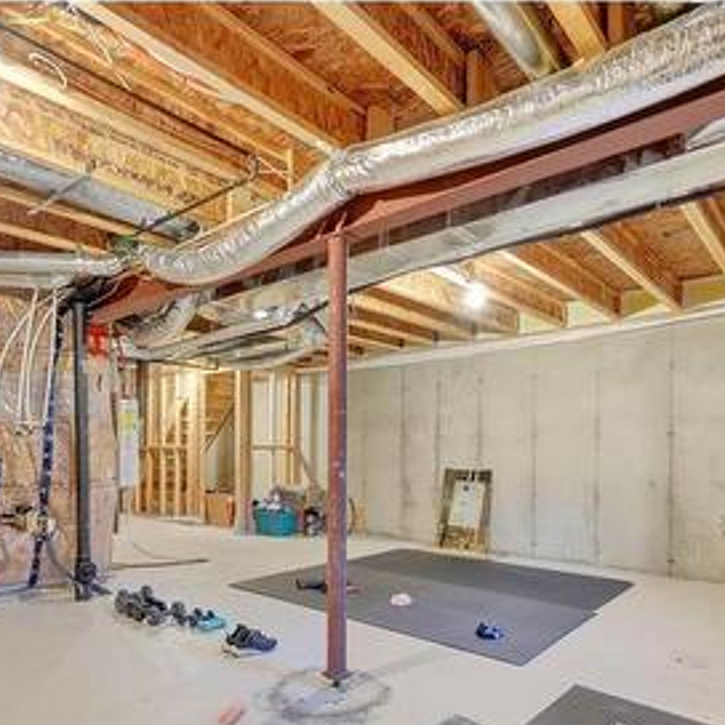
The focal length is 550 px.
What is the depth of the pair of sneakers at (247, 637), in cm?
291.0
